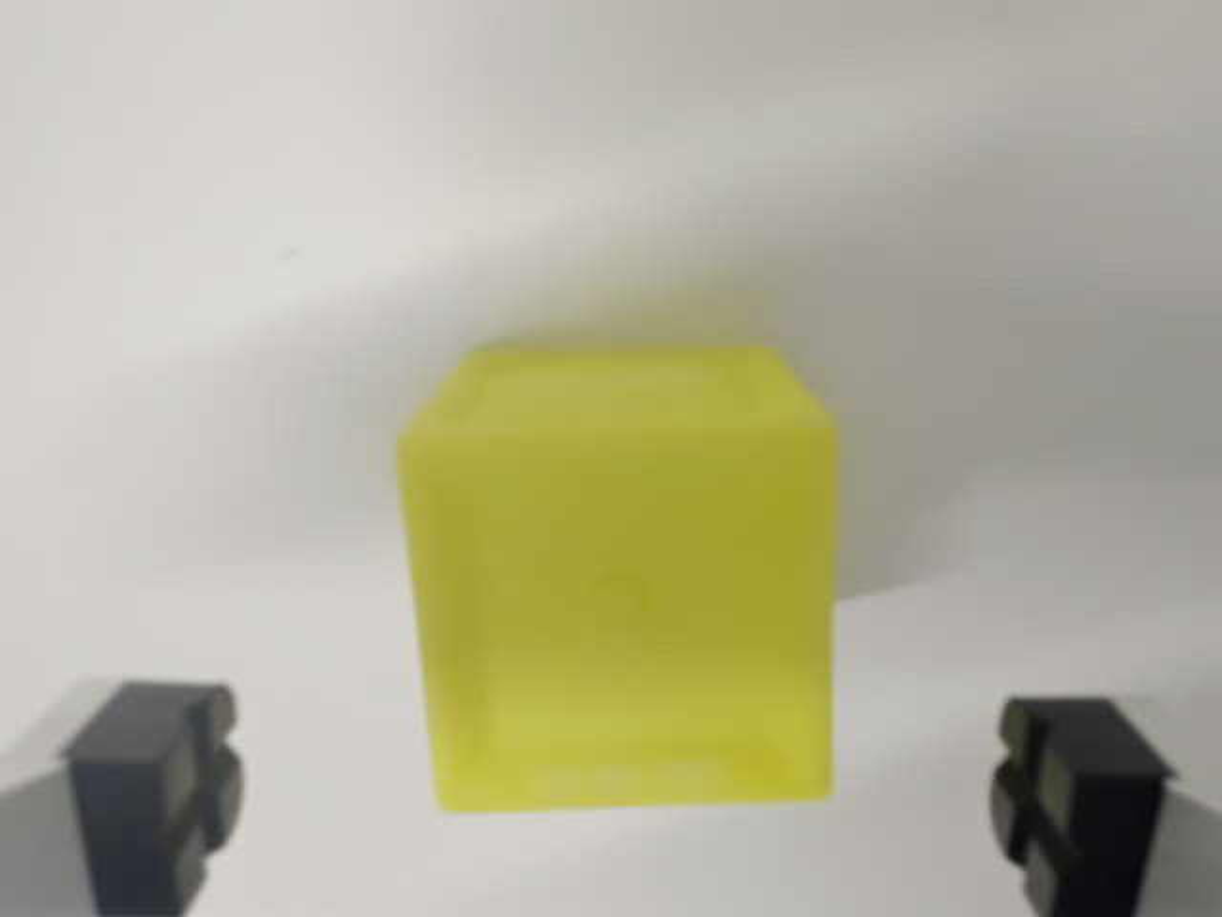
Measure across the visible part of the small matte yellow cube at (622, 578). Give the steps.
Physical size: about 5.1 cm
Edge pixels: (412, 580), (830, 577)
Apparent size = sqrt((830 - 412)^2 + (580 - 577)^2) = 418 px
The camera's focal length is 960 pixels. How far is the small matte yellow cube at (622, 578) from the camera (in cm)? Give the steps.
Distance = focal length * physical size / apparent size = 960 * 5.1 / 418 = 11.7 cm
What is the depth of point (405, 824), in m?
0.188
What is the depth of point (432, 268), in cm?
16.1
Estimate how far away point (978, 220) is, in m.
0.157
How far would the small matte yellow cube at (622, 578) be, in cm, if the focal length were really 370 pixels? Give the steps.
Distance = focal length * physical size / apparent size = 370 * 5.1 / 418 = 4.5 cm
